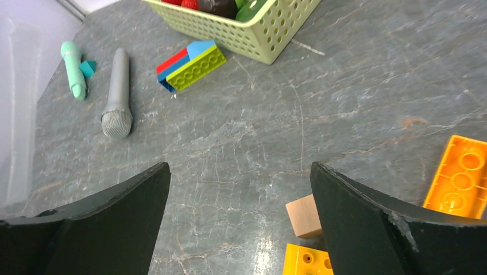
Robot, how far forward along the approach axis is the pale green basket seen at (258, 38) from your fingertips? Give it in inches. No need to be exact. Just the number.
8
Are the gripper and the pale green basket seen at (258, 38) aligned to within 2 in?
Yes.
